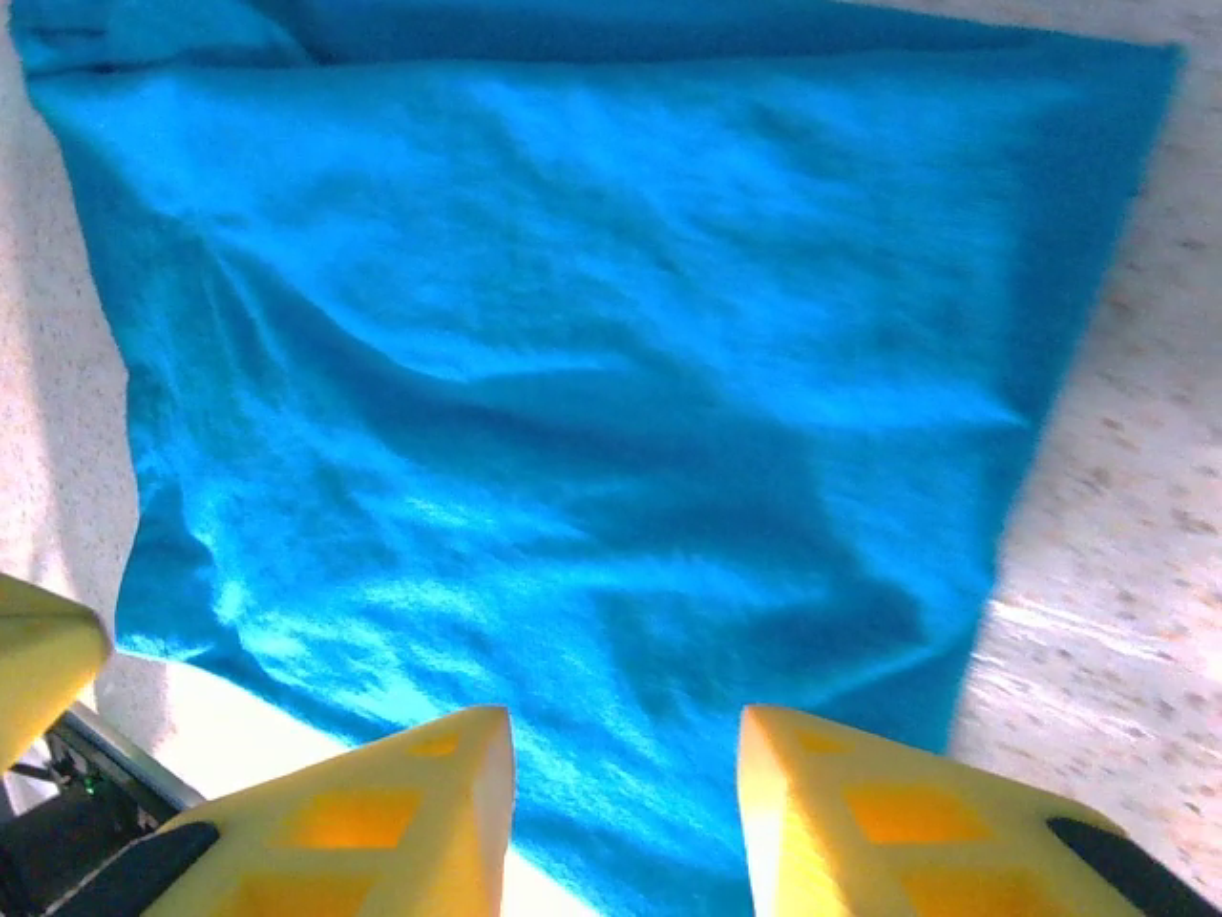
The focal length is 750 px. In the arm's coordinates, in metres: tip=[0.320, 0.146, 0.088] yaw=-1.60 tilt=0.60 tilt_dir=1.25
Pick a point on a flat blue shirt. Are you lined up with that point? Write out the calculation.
Flat blue shirt: at (611, 344)
Where the gripper would land if lowered vertically: (810, 559)
Offset right in the image ≈ -0.044 m
Offset up in the image ≈ 0.039 m
Image right, in the arm's axes = (cos(yaw), sin(yaw)) = (cos(-1.60), sin(-1.60)) = (-0.029, -1.000)
Image up, in the arm's axes = (-sin(yaw), cos(yaw)) = (1.000, -0.029)
Move = offset right · image right + offset up · image up = -0.044 · (-0.029, -1.000) + 0.039 · (1.000, -0.029) = (0.040, 0.043) m
New position = tip + move = (0.320, 0.146) + (0.040, 0.043) = (0.360, 0.189) m
Distance to move = √(0.040² + 0.043²) = 0.059 m
Lined up (within 0.02 m)? 0.059 ≥ 0.02, so no
